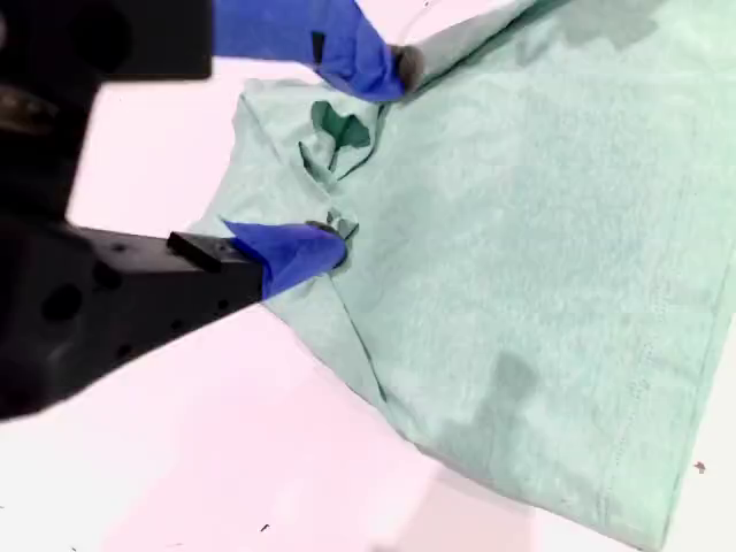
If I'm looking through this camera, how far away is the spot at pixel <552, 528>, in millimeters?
137

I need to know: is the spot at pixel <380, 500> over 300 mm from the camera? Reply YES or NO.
NO

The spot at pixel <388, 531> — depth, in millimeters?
170

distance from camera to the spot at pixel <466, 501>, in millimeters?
155

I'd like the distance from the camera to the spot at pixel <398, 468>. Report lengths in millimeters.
173

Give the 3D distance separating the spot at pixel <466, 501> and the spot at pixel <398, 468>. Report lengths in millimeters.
29

